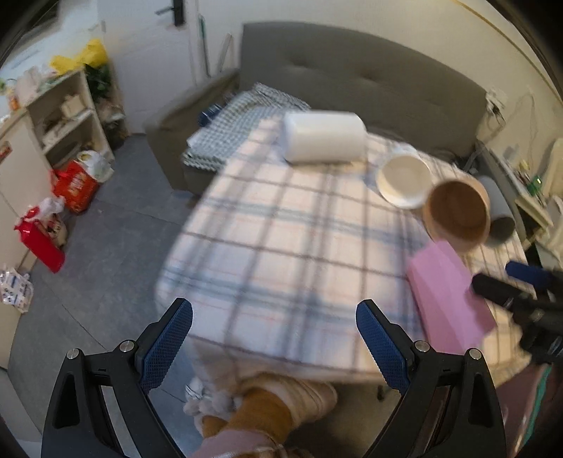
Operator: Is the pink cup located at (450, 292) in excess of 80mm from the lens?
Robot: Yes.
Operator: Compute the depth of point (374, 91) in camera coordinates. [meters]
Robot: Roughly 0.668m.
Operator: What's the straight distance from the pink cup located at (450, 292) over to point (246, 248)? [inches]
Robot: Roughly 7.2in.
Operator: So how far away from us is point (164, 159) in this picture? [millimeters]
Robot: Roughly 664mm.
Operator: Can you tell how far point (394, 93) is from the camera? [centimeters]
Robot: Roughly 63.9cm.
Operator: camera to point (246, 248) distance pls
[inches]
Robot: Roughly 7.8in.
